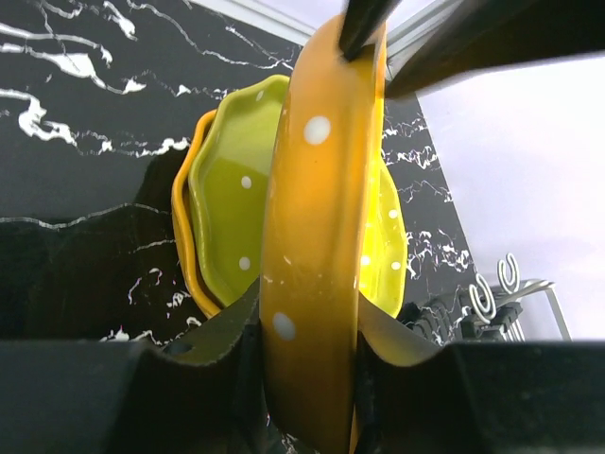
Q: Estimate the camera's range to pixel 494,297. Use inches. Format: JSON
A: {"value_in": 15.2}
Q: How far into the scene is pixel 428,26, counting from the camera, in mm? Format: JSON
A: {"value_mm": 541}
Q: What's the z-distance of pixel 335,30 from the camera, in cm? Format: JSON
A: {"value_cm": 9.4}
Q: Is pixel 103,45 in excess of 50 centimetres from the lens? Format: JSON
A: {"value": false}
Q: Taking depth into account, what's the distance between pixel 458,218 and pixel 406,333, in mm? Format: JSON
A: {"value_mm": 535}
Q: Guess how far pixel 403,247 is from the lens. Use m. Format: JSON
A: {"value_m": 0.309}
